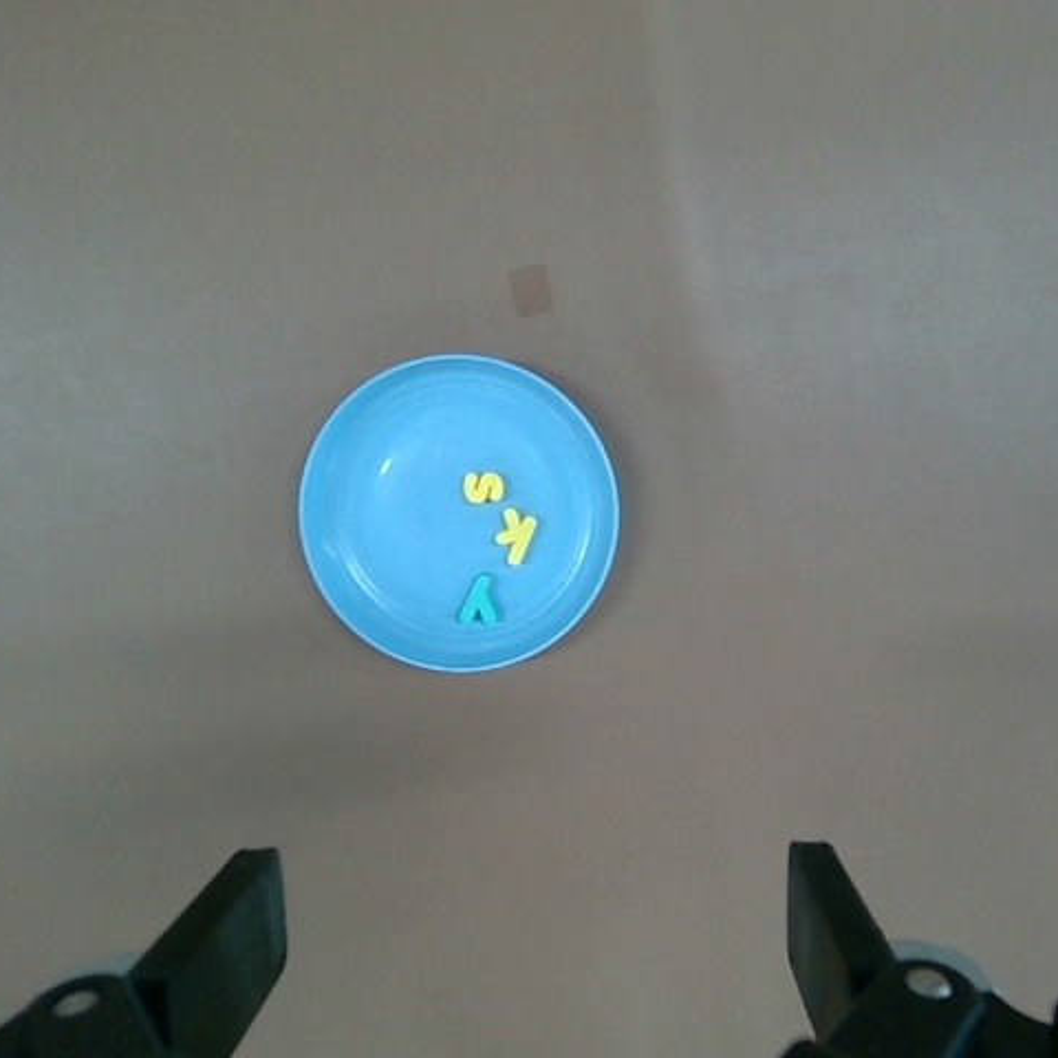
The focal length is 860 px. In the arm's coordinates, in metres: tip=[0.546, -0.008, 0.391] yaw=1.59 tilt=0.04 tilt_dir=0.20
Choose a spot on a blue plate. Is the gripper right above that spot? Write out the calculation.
Blue plate: at (402, 549)
Spot straight below the gripper: (573, 559)
Offset right in the picture ≈ -0.110 m
Offset up in the picture ≈ 0.009 m
Picture right, in the arm's axes = (cos(yaw), sin(yaw)) = (cos(1.59), sin(1.59)) = (-0.019, 1.000)
Picture up, in the arm's axes = (-sin(yaw), cos(yaw)) = (-1.000, -0.019)
Move = offset right · picture right + offset up · picture up = -0.110 · (-0.019, 1.000) + 0.009 · (-1.000, -0.019) = (-0.007, -0.110) m
New position = tip + move = (0.546, -0.008) + (-0.007, -0.110) = (0.539, -0.118) m
Distance to move = √((-0.007)² + (-0.110)²) = 0.110 m
Lined up (within 0.02 m)? 0.110 ≥ 0.02, so no
